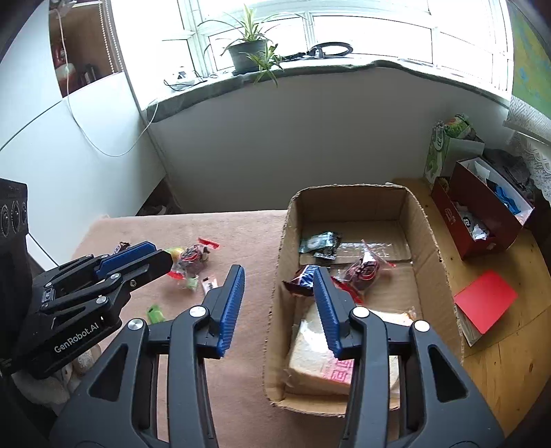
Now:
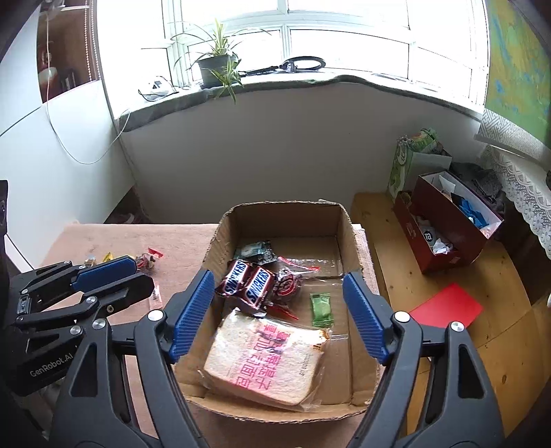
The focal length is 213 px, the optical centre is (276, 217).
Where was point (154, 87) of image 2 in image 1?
[179, 77]
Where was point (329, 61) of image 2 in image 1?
[355, 47]
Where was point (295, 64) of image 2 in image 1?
[323, 50]
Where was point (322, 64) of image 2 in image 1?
[349, 50]
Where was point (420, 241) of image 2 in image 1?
[460, 227]
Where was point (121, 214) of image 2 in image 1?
[152, 206]
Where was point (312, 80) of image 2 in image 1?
[350, 65]
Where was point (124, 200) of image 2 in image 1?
[155, 191]
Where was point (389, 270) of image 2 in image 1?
hidden
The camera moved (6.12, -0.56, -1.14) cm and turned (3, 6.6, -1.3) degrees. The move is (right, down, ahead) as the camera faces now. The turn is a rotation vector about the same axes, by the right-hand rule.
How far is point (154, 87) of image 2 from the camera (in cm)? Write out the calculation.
Match in image 1: (179, 77)
Lens distortion: too large to triangulate
Depth ≈ 82.6 cm
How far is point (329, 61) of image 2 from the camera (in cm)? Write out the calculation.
Match in image 1: (355, 47)
Lens distortion: too large to triangulate
Depth ≈ 108.0 cm
